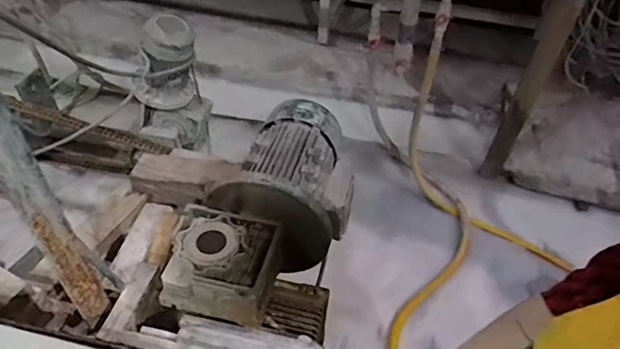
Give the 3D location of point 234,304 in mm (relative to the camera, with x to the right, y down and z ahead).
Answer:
(-95, 164, 615)

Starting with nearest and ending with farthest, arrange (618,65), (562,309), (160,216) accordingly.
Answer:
(562,309) → (160,216) → (618,65)

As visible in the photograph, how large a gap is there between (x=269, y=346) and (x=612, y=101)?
6.511 feet

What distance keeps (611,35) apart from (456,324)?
925 millimetres

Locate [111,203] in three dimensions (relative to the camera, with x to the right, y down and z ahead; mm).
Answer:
(-421, 61, 1033)

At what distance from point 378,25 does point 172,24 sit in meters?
0.66

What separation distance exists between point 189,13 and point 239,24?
0.950ft

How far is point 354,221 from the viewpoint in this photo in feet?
5.54

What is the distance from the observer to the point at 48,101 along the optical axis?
1670mm

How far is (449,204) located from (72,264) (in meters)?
1.44

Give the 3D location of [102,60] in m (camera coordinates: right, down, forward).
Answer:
(-1.121, -0.615, 2.629)

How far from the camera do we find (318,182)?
2.442 ft

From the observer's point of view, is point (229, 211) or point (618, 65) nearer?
point (229, 211)

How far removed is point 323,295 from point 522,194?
4.399 ft

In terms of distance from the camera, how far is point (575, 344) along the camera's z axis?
10.79 inches

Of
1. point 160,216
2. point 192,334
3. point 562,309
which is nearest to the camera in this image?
point 562,309

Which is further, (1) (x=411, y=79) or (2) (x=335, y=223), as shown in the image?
(1) (x=411, y=79)

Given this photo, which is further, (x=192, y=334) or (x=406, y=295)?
(x=406, y=295)

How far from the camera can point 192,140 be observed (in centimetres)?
163.0

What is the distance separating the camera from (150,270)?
75.0 cm

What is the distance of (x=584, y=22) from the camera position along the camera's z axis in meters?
1.37

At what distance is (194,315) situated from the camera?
686mm

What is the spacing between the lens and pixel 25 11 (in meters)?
1.97
